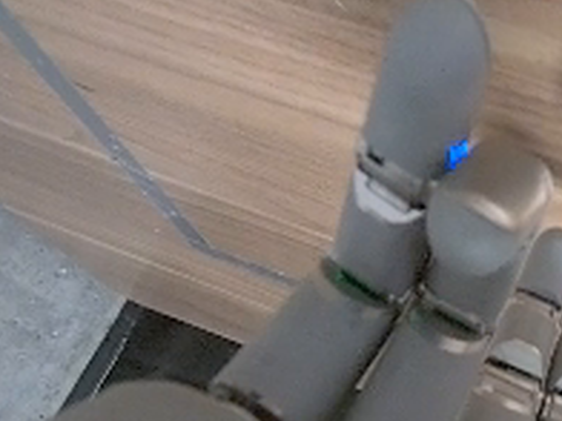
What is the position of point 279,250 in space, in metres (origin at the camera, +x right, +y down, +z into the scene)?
(0.001, 0.022, 0.405)

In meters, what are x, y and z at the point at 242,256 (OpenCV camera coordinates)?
(-0.021, 0.028, 0.449)

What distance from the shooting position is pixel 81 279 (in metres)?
0.742

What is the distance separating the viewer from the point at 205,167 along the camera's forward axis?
357 mm

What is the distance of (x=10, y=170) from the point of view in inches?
20.94

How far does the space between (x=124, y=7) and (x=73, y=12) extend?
3.2cm

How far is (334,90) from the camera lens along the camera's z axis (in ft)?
0.777

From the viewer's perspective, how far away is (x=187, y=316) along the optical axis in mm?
691

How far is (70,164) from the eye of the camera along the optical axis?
457mm

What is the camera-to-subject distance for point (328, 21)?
0.688 ft

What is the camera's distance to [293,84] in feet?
0.814

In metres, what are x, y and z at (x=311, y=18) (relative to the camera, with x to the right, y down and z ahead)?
(0.011, -0.052, 0.214)

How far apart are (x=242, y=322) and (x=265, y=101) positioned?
0.363 metres

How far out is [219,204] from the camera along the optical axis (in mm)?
388

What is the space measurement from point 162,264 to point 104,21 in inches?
11.76
